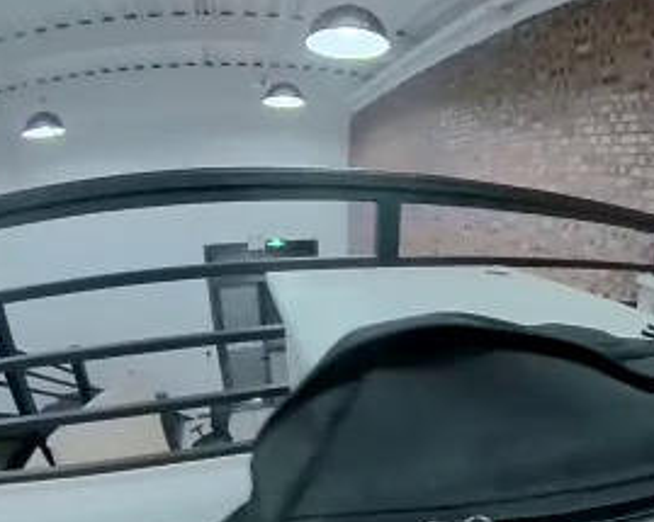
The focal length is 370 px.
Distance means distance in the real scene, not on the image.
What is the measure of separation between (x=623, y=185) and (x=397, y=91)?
354.0 centimetres

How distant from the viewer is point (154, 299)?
5656mm

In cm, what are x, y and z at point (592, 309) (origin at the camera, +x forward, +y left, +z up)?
(51.5, -43.5, -5.8)

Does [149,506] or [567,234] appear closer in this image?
[149,506]

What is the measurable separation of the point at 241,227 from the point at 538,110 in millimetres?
4830

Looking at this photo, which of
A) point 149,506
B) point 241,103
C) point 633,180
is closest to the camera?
point 149,506

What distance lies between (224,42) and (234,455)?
15.274 ft

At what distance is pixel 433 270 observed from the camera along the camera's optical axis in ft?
2.60

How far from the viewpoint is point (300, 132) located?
6.30 m

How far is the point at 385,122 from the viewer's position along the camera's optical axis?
17.028ft

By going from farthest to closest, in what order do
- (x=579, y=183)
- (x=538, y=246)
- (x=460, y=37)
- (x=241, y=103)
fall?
(x=241, y=103) → (x=460, y=37) → (x=538, y=246) → (x=579, y=183)

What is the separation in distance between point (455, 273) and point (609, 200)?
177.3 cm

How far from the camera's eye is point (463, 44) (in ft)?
10.79

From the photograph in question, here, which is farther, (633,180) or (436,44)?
(436,44)

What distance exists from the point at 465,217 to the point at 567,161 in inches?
48.29

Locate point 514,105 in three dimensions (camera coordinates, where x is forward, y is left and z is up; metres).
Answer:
(2.675, -1.388, 1.276)

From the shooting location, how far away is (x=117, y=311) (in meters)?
5.45

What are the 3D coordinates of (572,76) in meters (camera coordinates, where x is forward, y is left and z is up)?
(2.102, -1.521, 1.307)

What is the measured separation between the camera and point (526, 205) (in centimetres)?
110.1

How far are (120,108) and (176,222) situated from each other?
1.94 m

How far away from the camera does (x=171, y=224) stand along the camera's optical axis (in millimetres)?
5831

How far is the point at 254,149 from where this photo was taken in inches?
240.87
